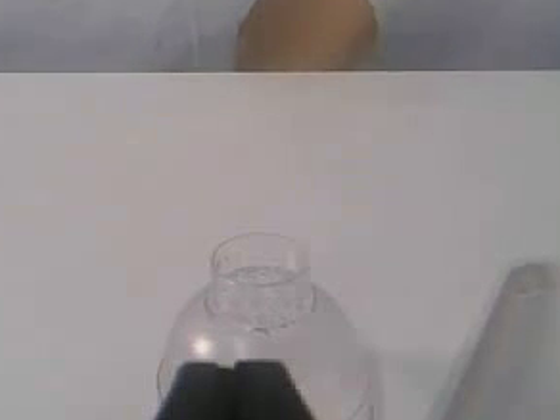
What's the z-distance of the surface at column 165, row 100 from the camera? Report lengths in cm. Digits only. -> 66
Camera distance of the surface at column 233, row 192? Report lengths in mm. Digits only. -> 556
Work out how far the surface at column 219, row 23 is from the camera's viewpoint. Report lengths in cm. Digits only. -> 73
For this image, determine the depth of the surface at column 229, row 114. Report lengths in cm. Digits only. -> 65
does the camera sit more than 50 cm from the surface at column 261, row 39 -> Yes.
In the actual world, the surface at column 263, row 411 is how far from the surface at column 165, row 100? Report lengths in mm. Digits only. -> 578
